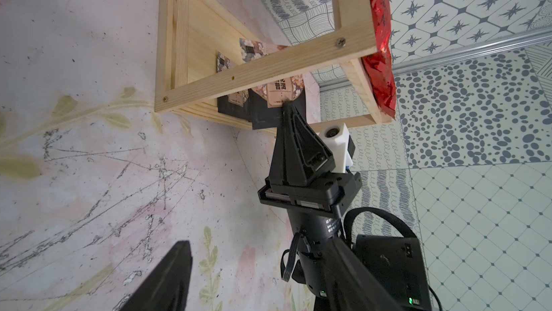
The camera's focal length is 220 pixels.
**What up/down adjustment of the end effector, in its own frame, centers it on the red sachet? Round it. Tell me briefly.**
Estimate: 3cm up.

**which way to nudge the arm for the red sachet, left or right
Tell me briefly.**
Hmm, right.

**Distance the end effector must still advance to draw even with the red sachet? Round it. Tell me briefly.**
Around 19cm to go.

